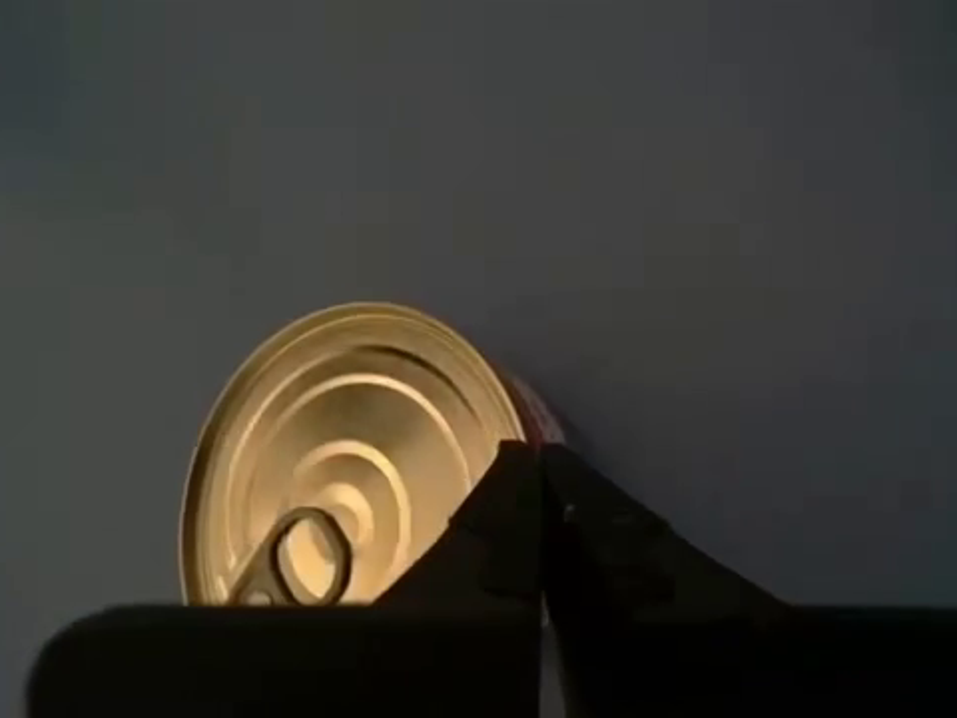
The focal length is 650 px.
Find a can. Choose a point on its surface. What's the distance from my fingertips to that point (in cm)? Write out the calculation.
Where the fingertips would meet: pixel (548, 478), depth: about 11.0 cm
Can: pixel (367, 409), depth: about 11.8 cm
Ahead = object depth - fingertip depth = 11.8 - 11.0 = 0.8 cm
Right of the fingertips: about -3.2 cm
Down from the fingertips: about -1.1 cm
Straight-line distance = sqrt(ahead^2 + right^2 + down^2) = sqrt(0.8^2 + (-3.2)^2 + (-1.1)^2) = 3.5 cm
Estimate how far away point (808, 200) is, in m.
0.15
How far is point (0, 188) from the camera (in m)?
0.30
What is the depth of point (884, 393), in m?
0.13
